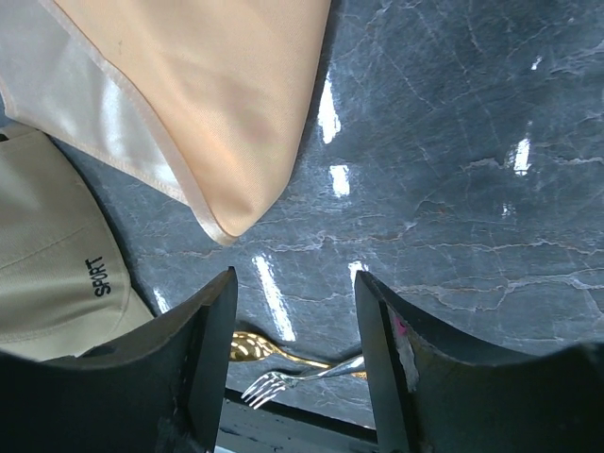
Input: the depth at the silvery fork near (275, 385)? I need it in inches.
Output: That's 12.0 inches.
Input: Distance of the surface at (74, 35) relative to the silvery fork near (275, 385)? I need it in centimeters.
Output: Around 27.4 centimeters.
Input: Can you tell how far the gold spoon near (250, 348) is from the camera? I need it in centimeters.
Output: The gold spoon near (250, 348) sits about 27.1 centimeters away.
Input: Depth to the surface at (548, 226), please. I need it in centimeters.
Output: The surface at (548, 226) sits about 14.8 centimeters away.
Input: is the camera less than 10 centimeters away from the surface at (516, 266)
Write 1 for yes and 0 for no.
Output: 0
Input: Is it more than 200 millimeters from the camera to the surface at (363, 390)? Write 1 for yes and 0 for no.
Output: 1
